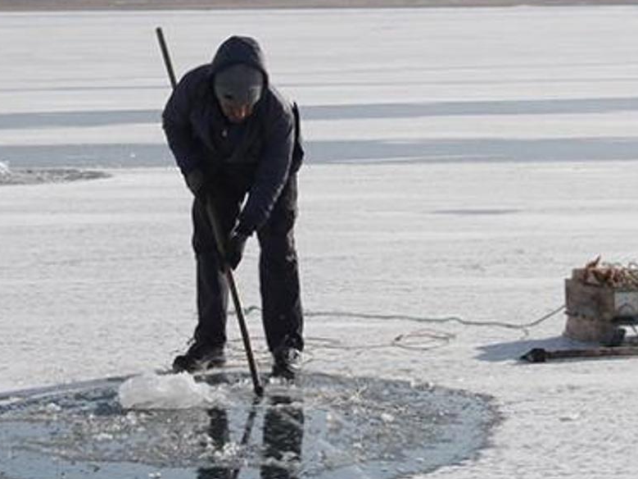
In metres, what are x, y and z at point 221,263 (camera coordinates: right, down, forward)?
(-0.41, 0.10, 9.99)

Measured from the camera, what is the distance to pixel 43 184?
1745cm

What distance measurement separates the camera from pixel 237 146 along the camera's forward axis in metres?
9.69

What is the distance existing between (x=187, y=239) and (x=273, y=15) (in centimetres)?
4818

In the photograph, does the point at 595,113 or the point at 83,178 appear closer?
the point at 83,178

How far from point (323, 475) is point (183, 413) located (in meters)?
1.11

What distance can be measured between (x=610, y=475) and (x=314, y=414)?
1.43 meters

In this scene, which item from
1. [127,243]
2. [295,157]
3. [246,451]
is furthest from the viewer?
[127,243]

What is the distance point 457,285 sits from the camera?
482 inches

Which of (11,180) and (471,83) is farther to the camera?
(471,83)

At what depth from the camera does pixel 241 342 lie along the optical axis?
10.9 m

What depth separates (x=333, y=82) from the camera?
31.5 metres

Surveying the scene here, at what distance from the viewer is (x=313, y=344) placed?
35.1 ft

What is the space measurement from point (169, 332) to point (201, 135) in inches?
62.5

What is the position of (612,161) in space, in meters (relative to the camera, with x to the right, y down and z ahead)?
(2.39, -0.64, 19.16)

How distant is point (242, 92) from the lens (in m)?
9.39

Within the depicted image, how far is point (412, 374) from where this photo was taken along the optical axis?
10.0m

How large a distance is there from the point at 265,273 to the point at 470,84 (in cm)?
2103

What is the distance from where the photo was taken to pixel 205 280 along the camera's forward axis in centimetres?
1009

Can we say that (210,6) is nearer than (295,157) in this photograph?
No

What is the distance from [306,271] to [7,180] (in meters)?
5.49

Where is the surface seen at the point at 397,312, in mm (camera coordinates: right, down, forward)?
(384, 358, 11497)

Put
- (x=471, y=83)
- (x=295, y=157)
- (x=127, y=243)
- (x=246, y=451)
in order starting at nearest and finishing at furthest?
(x=246, y=451) < (x=295, y=157) < (x=127, y=243) < (x=471, y=83)
